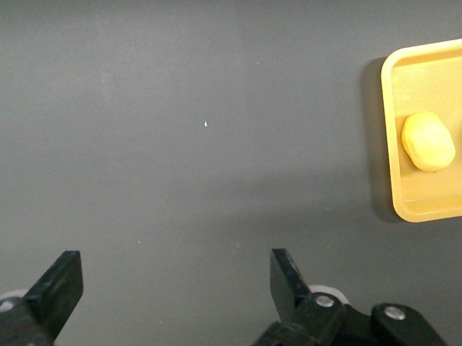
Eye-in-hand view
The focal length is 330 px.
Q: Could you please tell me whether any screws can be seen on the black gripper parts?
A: Yes, silver screws are visible.
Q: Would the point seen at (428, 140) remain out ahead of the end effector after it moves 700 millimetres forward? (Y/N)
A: N.
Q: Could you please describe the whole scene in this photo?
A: A plain grey surface fills most of the view, with a yellow tray partly visible at the right edge and a rounded yellow object resting in it. Black gripper parts with silver screws reach in from the bottom of the photo. The rest of the surface is mostly bare apart from a few tiny specks.
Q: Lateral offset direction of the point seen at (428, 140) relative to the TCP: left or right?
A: I'd say right.
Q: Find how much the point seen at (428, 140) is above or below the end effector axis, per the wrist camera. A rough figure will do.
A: Just 48 millimetres up.
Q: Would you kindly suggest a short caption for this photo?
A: Gripper near a yellow tray on grey
